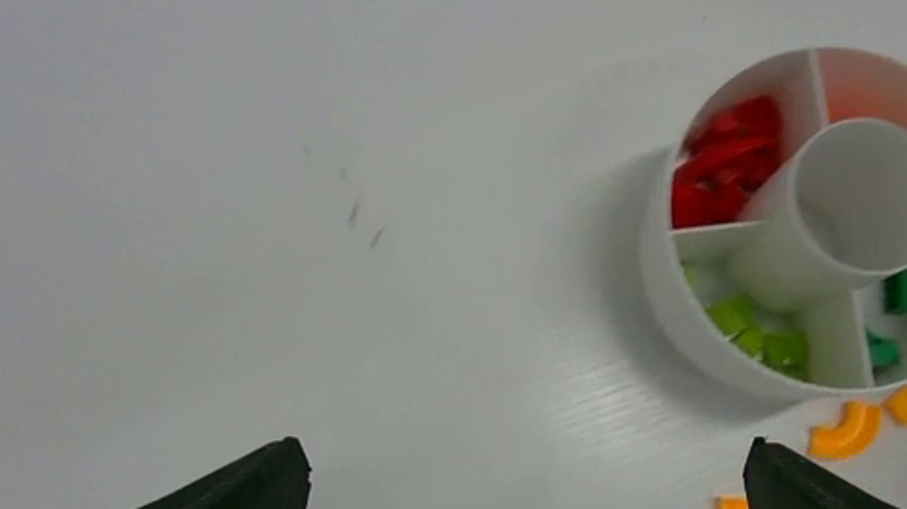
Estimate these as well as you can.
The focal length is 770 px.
Input: Counting everything to the gripper's left as seen by the camera, is the curved orange brick at <845, 429> one of the things counted?
Output: no
Input: Swiping the curved orange brick at <845, 429> toward the gripper: right or left, from the camera's view?
Output: left
